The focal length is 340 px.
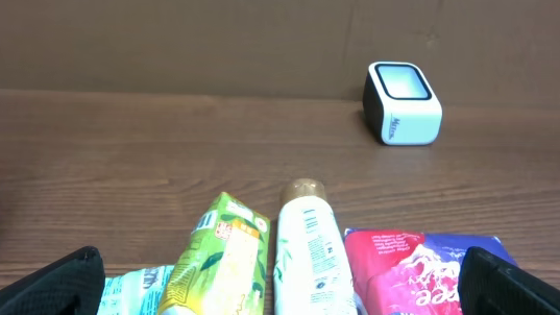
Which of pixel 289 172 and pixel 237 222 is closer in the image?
pixel 237 222

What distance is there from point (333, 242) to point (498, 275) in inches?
7.62

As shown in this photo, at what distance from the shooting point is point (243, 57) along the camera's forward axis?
1.941ft

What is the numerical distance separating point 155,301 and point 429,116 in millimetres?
418

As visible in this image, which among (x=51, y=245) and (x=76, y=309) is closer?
(x=76, y=309)

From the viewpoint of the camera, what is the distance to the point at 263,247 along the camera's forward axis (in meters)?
0.274

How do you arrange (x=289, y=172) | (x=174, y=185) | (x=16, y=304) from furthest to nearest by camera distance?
(x=289, y=172), (x=174, y=185), (x=16, y=304)

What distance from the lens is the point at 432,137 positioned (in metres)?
0.499

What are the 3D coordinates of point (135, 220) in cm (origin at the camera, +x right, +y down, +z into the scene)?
(-14.5, 6.3, 33.8)

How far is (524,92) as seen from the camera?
64.7 cm

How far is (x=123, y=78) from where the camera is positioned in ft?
1.979

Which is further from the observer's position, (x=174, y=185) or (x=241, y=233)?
(x=174, y=185)

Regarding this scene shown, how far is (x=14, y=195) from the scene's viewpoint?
356mm

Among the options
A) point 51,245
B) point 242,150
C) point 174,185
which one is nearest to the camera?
point 51,245

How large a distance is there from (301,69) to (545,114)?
0.475m

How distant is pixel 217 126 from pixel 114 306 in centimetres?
31.9

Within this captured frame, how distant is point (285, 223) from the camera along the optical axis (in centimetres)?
29.5

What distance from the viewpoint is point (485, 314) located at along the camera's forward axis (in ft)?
0.264

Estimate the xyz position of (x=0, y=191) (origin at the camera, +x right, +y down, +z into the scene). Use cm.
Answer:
(-30.2, 3.7, 35.9)

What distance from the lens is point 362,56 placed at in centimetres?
59.8

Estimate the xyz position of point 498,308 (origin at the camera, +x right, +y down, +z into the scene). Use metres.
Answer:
(0.048, 0.033, 0.076)

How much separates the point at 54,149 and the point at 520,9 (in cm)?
75.3

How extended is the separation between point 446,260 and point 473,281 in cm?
17.6
